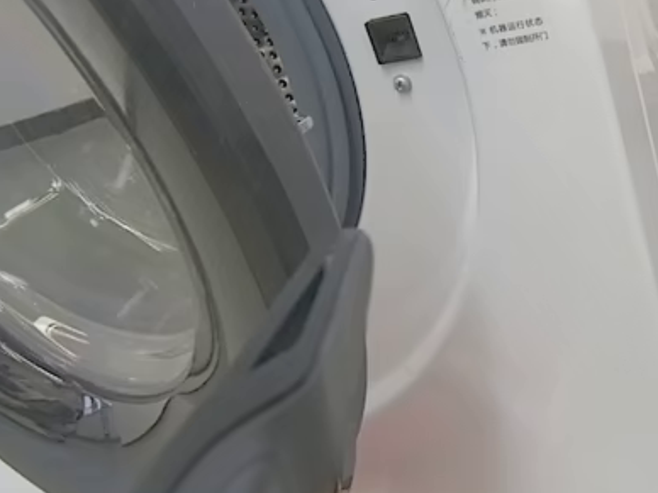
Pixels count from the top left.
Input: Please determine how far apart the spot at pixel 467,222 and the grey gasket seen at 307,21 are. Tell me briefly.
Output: Just about 0.116 metres.
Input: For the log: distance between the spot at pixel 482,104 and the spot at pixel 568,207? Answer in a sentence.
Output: They're about 0.058 metres apart.
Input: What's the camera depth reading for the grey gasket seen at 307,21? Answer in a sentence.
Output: The depth is 0.364 metres.
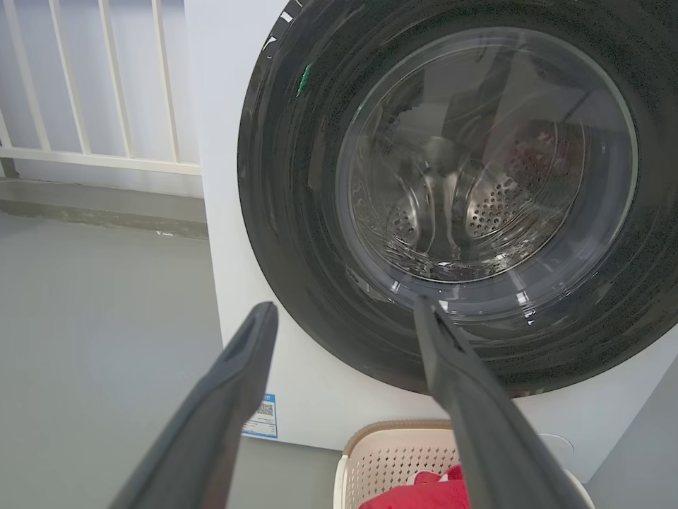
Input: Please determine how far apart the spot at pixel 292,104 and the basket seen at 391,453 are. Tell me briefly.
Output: Just about 0.434 metres.
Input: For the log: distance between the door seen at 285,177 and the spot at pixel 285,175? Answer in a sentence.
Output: They're about 0.002 metres apart.
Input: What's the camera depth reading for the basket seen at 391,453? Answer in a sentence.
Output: The depth is 0.452 metres.
